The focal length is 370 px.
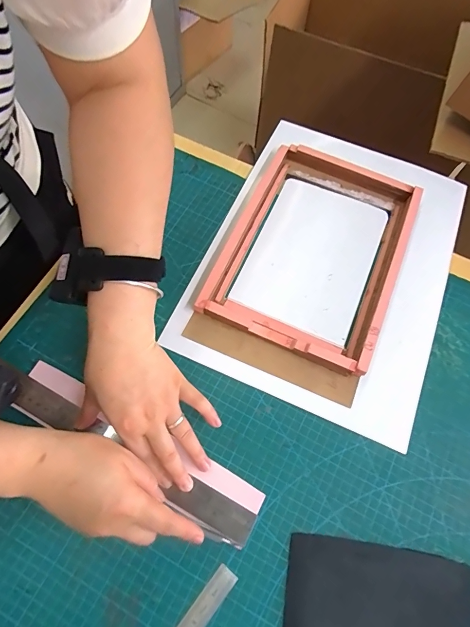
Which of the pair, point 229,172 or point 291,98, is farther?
point 291,98

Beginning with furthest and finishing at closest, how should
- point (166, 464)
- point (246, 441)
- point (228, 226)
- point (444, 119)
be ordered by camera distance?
point (444, 119) → point (228, 226) → point (246, 441) → point (166, 464)

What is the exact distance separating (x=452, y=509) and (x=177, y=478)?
27.7 cm

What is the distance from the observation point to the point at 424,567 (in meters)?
0.35

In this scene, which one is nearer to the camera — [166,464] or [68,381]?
[166,464]

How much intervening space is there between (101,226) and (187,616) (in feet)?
1.13

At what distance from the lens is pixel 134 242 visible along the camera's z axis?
11.92 inches

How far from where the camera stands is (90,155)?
0.941 ft

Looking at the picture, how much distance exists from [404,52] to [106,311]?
1281mm

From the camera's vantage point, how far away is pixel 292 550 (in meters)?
0.35

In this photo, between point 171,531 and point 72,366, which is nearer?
point 171,531

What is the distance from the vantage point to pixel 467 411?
0.41m

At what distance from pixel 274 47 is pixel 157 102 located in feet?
3.11

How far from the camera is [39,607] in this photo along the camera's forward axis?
0.33 m

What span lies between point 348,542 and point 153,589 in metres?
0.19

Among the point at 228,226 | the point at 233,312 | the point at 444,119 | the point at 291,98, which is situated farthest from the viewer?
the point at 291,98

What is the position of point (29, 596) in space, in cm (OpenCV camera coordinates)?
(-18.2, 25.1, 33.1)

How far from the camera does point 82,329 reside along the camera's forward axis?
432 mm

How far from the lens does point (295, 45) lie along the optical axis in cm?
97.1

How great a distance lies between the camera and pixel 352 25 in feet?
4.04

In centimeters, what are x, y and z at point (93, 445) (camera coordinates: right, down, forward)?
(-11.3, 10.6, 29.8)

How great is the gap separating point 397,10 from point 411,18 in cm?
6.2

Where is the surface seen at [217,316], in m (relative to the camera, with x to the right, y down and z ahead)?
(-0.021, 0.004, 0.432)
